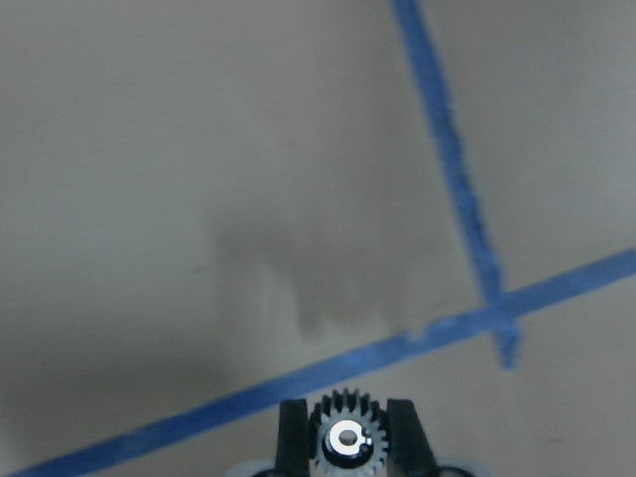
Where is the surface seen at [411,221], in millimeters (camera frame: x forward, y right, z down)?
(191, 32, -6)

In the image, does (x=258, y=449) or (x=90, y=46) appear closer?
(x=90, y=46)

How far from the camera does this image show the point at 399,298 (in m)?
0.195

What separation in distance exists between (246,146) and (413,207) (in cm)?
6.0

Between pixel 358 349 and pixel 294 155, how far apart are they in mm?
71

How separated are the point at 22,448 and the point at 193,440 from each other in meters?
0.058

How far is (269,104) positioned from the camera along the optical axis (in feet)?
0.582

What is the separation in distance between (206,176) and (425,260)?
3.13 inches

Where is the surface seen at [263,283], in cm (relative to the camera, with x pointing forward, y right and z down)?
(18.8, -1.9, 1.5)

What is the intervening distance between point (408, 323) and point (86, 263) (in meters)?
0.111

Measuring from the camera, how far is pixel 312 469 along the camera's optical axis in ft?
0.641

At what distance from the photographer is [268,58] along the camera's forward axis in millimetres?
175

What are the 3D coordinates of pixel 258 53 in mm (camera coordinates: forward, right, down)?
(174, -19, -58)

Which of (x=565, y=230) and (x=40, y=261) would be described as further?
(x=565, y=230)

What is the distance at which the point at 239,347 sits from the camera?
0.629ft

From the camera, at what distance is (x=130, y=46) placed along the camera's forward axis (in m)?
0.169

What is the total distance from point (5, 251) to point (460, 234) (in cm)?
15.0

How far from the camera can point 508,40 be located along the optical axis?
0.601 feet

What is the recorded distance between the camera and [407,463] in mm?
122

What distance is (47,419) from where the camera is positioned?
0.188 meters
